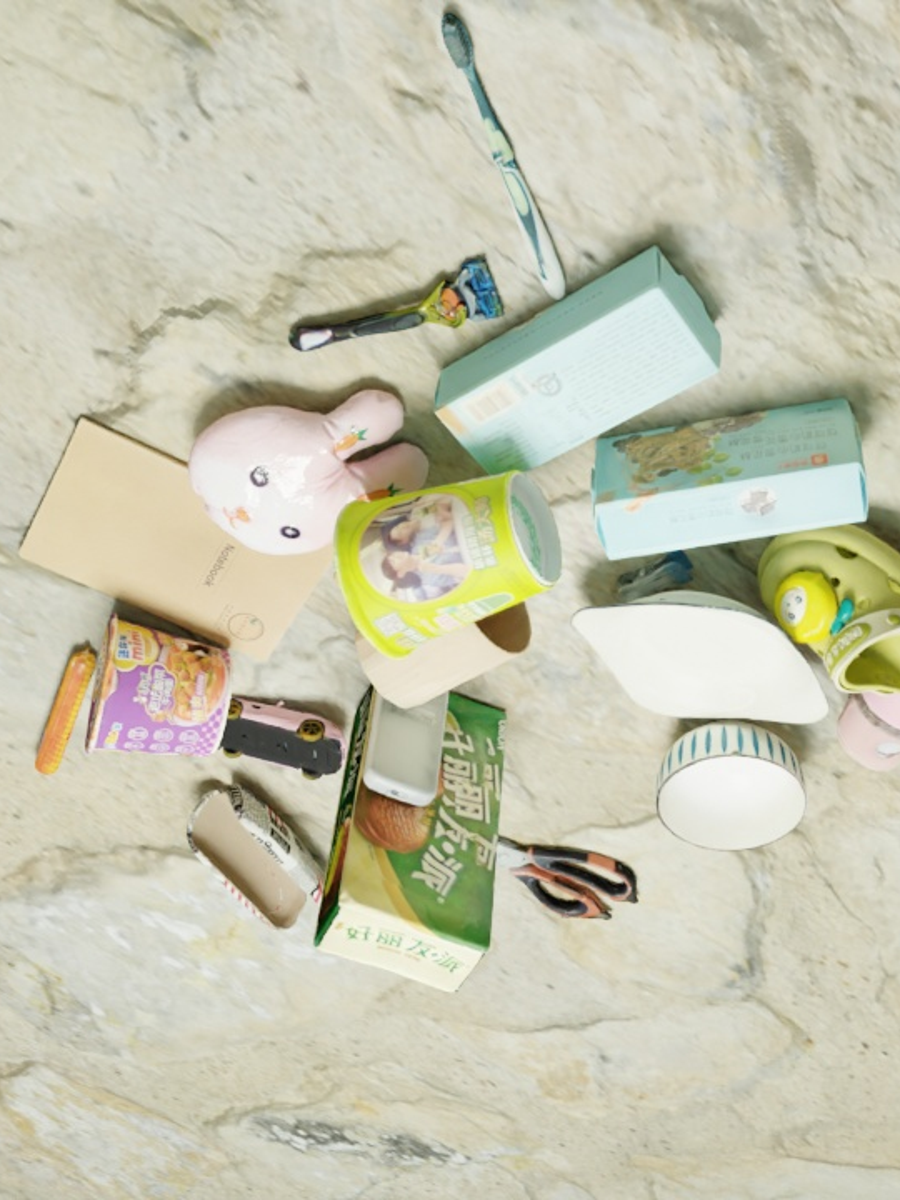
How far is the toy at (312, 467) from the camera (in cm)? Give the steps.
Edge pixels: (203, 506), (423, 450)
Actual size ≈ 15.7 cm
Size in pixels = √((423 − 203)² + (506 − 450)²) = 227 px
Focal length ≈ 1530 px
Distance = focal length × actual size / size in pixels = 1530 × 15.7 / 227 = 105.8 cm
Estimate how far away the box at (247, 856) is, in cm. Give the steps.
Edge pixels: (199, 799), (306, 905)
Actual size ≈ 13.0 cm
Size in pixels = √((306 − 199)² + (905 − 799)²) = 151 px
Distance = focal length × actual size / size in pixels = 1530 × 13.0 / 151 = 131.7 cm
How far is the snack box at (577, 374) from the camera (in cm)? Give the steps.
Edge pixels: (458, 442), (703, 300)
Actual size ≈ 18.1 cm
Size in pixels = √((703 − 458)² + (442 − 300)²) = 283 px
Distance = focal length × actual size / size in pixels = 1530 × 18.1 / 283 = 97.9 cm
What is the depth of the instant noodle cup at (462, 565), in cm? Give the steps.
Edge pixels: (340, 584), (560, 542)
Actual size ≈ 14.7 cm
Size in pixels = √((560 − 340)² + (584 − 542)²) = 224 px
Distance = focal length × actual size / size in pixels = 1530 × 14.7 / 224 = 100.4 cm
